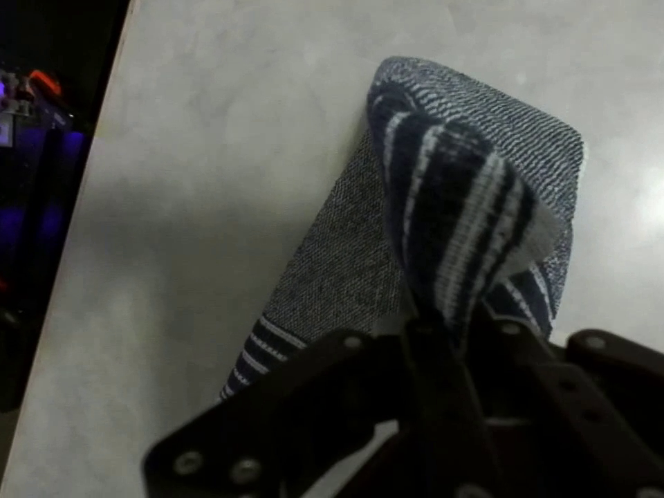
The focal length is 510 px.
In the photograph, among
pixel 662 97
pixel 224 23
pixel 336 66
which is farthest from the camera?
pixel 224 23

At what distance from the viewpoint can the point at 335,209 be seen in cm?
44.0

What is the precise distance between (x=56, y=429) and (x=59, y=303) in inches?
5.89

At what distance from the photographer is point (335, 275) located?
1.441 feet

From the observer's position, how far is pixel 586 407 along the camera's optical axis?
3.52 inches

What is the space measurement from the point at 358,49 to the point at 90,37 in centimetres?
29.8

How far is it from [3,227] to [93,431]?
0.260 m

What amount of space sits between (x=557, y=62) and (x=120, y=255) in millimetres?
453

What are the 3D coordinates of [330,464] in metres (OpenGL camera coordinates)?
(0.000, -0.049, -0.115)

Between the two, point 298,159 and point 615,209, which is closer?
point 615,209

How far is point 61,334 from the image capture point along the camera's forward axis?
58.5 centimetres

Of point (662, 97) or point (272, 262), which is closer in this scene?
point (662, 97)

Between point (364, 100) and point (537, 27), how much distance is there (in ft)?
0.480

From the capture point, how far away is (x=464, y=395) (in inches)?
3.71

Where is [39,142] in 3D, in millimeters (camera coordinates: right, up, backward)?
(-326, 119, -578)

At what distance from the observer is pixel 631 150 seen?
0.367m

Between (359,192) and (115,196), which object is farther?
(115,196)

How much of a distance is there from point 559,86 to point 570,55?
23 millimetres

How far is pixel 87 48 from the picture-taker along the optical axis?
544mm

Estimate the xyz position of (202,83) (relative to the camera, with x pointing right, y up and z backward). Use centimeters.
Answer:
(-12.5, 16.0, -49.6)

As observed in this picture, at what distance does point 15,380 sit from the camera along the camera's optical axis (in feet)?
2.150

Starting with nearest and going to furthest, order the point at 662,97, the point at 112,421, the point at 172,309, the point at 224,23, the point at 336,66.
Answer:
1. the point at 662,97
2. the point at 336,66
3. the point at 224,23
4. the point at 172,309
5. the point at 112,421

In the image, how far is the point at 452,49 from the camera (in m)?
0.405
